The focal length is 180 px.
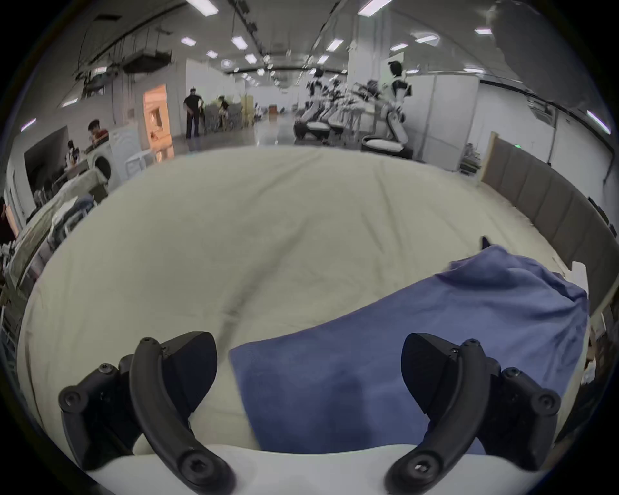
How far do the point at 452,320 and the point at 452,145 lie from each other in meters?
3.152

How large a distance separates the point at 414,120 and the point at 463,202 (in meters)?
3.636

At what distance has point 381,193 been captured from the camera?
376 millimetres

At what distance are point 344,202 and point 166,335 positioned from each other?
1.081 feet

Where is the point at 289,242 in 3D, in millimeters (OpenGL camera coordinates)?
(-26, 7, -232)

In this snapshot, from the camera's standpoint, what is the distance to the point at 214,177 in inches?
16.33

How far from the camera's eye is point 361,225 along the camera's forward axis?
0.890 feet

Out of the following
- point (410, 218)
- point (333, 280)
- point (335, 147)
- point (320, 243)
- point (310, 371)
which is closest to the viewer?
point (310, 371)

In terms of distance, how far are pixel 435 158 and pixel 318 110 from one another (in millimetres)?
2390

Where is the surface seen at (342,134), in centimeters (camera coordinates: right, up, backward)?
(87.8, 303.2, -421.1)

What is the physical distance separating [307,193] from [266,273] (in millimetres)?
207

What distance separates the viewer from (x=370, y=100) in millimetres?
1909

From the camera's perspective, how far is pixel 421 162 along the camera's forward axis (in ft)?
9.160

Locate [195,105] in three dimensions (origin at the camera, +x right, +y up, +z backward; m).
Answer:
(-3.393, 4.225, -3.609)

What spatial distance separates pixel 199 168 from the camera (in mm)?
483

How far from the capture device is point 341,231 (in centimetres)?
25.8

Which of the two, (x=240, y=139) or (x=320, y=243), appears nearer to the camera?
(x=320, y=243)

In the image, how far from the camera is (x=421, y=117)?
2433mm

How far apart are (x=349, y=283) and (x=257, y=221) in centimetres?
16.3

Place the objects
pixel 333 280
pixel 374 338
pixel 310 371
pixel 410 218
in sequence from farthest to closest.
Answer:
pixel 410 218, pixel 333 280, pixel 374 338, pixel 310 371

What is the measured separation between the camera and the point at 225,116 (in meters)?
4.755

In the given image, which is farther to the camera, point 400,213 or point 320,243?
point 400,213

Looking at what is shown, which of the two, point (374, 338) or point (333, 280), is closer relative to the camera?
point (374, 338)
